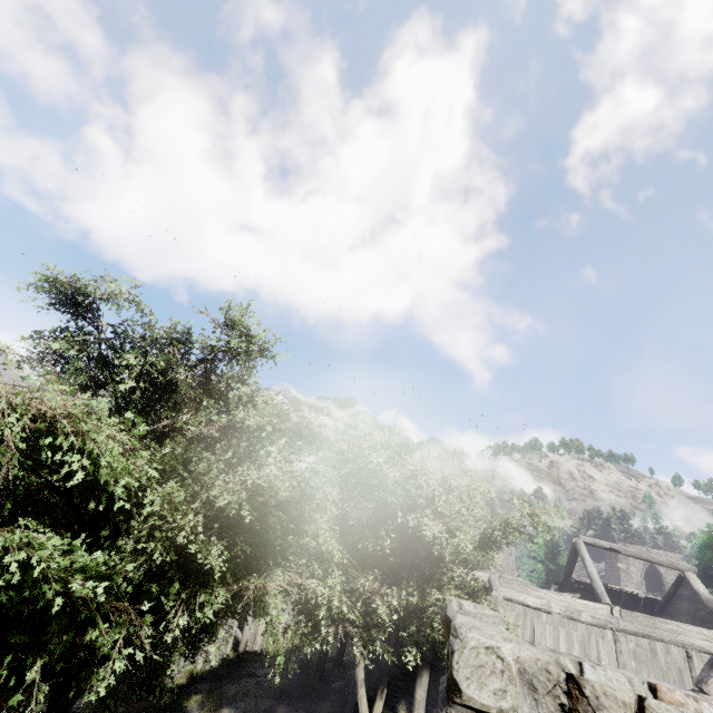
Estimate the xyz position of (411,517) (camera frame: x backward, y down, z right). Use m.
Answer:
(-9.87, 4.46, 1.53)

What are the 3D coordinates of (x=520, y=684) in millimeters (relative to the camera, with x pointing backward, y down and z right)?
(-2420, 2227, 1115)

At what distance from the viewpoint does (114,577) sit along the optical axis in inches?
164

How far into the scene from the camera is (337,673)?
17.8 meters

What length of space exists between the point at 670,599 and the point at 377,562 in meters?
18.4

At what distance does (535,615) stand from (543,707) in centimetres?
1696

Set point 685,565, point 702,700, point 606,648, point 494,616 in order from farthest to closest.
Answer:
point 685,565 > point 606,648 > point 494,616 > point 702,700

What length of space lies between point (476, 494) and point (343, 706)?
998 centimetres

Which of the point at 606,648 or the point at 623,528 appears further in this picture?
the point at 623,528

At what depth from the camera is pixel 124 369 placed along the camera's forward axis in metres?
5.05

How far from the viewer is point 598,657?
46.4 ft

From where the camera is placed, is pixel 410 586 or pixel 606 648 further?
pixel 606 648

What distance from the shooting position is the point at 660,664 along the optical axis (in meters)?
13.6

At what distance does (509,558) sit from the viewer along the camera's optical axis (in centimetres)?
3091

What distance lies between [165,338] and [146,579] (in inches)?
133

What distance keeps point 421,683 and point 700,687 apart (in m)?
10.4

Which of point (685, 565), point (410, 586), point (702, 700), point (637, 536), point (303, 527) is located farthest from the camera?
point (637, 536)

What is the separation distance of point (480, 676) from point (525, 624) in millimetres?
16968

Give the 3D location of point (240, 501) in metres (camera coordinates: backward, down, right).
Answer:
(-4.70, 1.91, -1.53)

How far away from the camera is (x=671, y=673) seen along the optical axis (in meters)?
13.5

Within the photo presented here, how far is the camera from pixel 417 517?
10141 millimetres

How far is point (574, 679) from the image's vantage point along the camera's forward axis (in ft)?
7.79

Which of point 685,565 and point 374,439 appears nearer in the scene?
point 374,439
